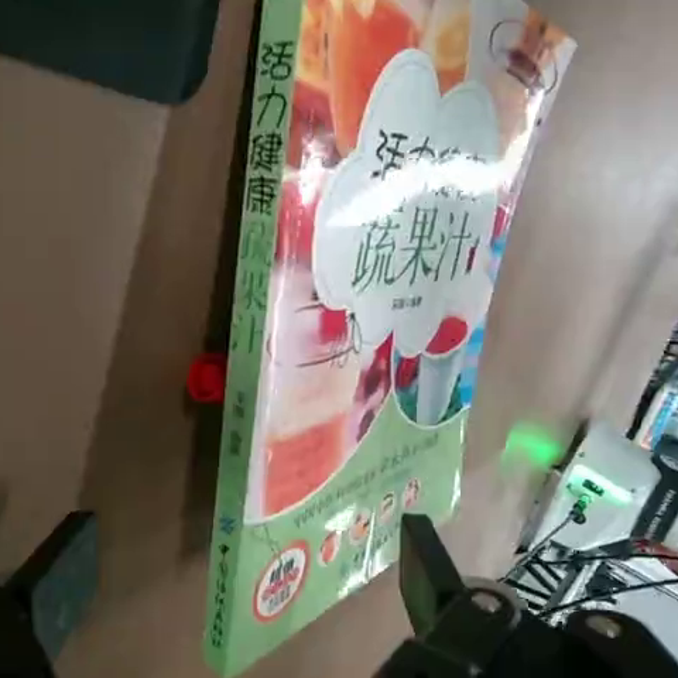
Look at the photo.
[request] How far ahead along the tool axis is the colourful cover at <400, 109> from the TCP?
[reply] 33 mm
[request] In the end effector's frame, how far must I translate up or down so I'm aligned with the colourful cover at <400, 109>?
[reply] 123 mm up
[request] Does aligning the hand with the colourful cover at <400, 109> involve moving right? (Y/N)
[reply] Y
